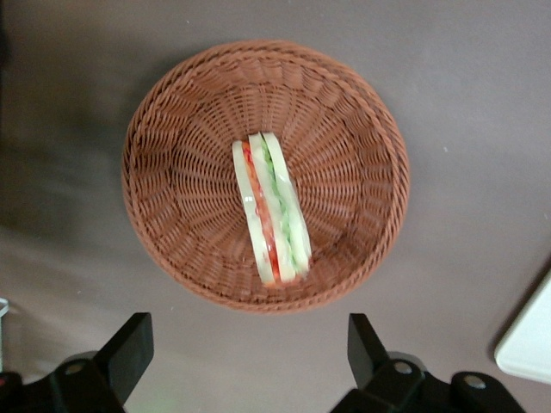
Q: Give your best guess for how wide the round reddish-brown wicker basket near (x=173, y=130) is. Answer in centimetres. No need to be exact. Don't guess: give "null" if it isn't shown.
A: 29
